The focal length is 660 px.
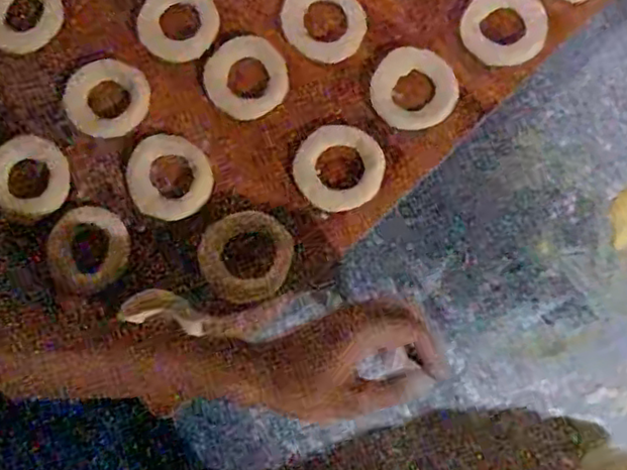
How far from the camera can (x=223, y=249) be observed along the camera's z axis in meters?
0.57

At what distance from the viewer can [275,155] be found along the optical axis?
582 millimetres

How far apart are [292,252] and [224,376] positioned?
0.391ft

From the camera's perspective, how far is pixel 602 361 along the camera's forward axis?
1.793 ft

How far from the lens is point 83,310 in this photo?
1.807ft

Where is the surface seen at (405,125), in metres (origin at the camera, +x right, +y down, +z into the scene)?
(0.081, -0.097, 0.588)

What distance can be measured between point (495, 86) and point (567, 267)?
171mm

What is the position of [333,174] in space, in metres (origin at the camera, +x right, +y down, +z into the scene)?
(0.017, -0.052, 0.573)

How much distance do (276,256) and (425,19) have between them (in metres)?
0.26

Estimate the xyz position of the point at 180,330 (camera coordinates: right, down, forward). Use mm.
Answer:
(-113, 81, 554)

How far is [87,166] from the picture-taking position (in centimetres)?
58.4

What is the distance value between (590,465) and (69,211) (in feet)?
1.56

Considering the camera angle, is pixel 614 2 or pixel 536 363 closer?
pixel 536 363

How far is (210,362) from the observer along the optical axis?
54.6cm

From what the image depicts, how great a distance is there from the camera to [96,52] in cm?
60.9

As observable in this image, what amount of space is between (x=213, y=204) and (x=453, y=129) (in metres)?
0.22

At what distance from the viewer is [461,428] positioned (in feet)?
1.78

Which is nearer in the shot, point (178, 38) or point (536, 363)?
point (536, 363)

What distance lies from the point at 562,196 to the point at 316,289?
22.4 cm

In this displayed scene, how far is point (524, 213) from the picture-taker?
567 mm

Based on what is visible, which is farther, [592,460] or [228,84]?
[228,84]
